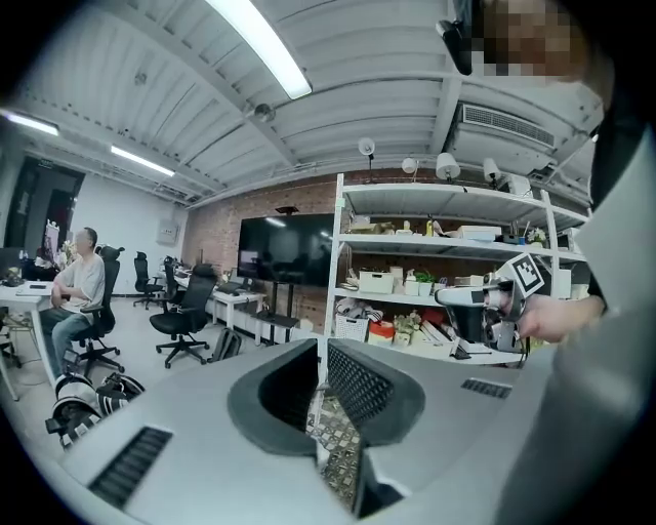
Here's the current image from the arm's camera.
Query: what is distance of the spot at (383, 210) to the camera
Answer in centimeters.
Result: 158.8 cm
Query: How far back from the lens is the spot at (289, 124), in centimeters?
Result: 153.2 cm
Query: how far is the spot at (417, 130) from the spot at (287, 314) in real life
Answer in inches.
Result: 106.7 in
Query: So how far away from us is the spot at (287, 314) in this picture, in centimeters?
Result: 166.6 cm
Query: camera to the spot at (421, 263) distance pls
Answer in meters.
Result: 1.507 m
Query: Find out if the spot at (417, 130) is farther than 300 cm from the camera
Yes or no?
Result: No
